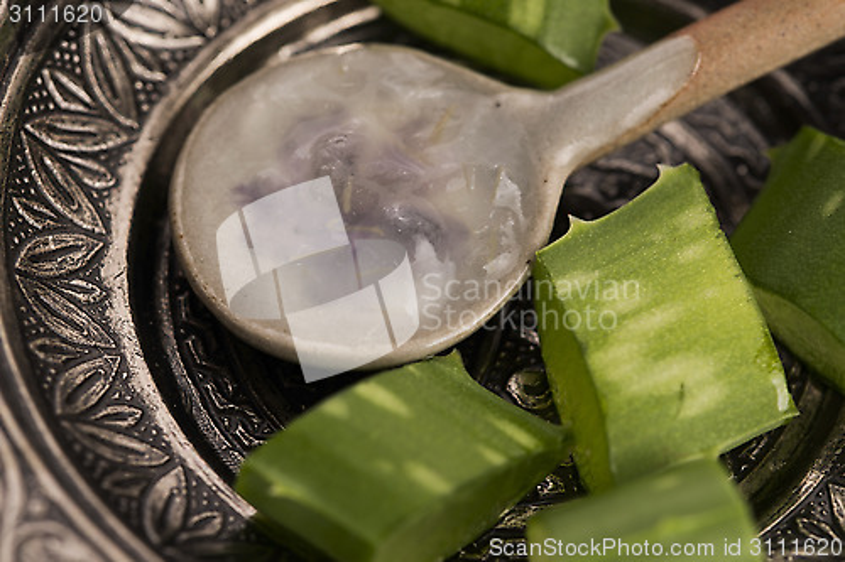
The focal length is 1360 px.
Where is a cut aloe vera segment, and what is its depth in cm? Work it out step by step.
Pixel: (656, 338)
Edge pixels: (636, 199), (676, 463)
Size in pixels = √((676 - 636)² + (463 - 199)²) = 267 px
Physical size ≈ 3.2 cm
Depth = focal length × physical size / size in pixels = 1360 × 3.2 / 267 = 16.3 cm
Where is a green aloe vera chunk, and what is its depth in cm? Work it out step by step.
Pixel: (399, 464)
Edge pixels: (244, 495), (568, 434)
Size in pixels = √((568 - 244)² + (495 - 434)²) = 330 px
Physical size ≈ 3.7 cm
Depth = focal length × physical size / size in pixels = 1360 × 3.7 / 330 = 15.2 cm
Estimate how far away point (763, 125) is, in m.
0.207
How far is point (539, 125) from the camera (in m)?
0.183
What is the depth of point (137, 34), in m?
0.190
